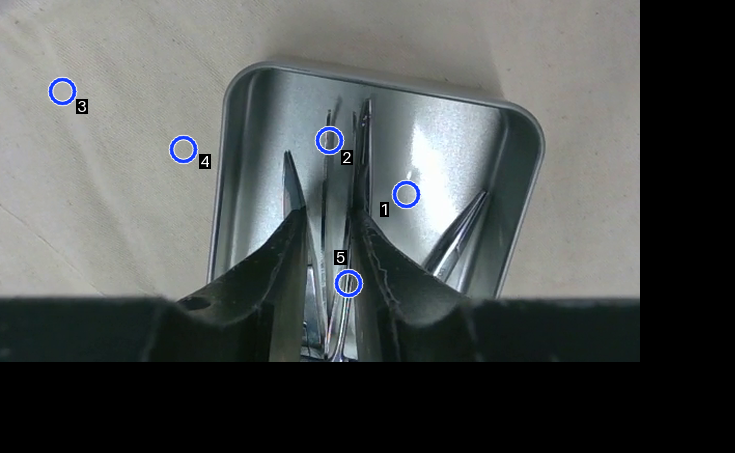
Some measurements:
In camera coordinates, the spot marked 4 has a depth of 153 mm.
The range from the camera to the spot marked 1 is 153 mm.
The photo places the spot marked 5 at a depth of 166 mm.
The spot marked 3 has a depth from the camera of 150 mm.
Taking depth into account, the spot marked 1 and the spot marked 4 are 77 mm apart.
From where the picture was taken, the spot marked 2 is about 150 mm away.
